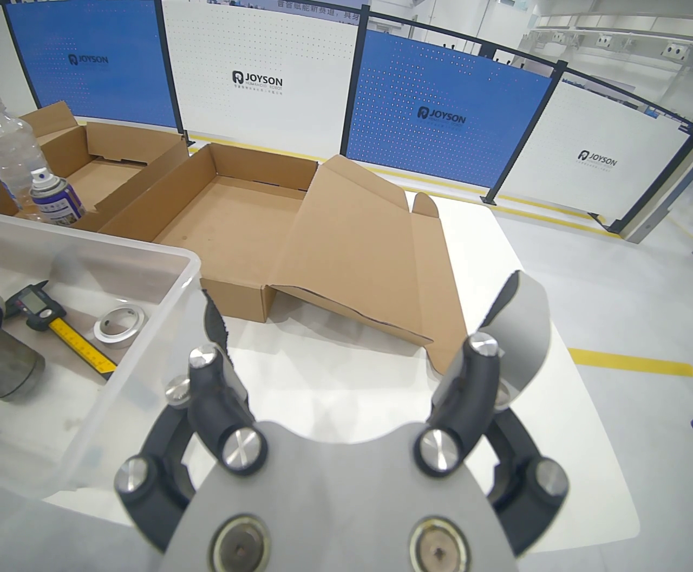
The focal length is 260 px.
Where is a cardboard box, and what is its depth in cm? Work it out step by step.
Location: (345, 247)
Endpoints: (138, 197), (454, 280)
Apparent size = sqrt((454 - 138)^2 + (280 - 197)^2) = 327 px
True size ≈ 47.9 cm
Depth = focal length * true size / apparent size = 260 * 47.9 / 327 = 38.1 cm
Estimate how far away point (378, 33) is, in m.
1.74
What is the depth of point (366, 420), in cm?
25.8
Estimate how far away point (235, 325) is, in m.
0.31
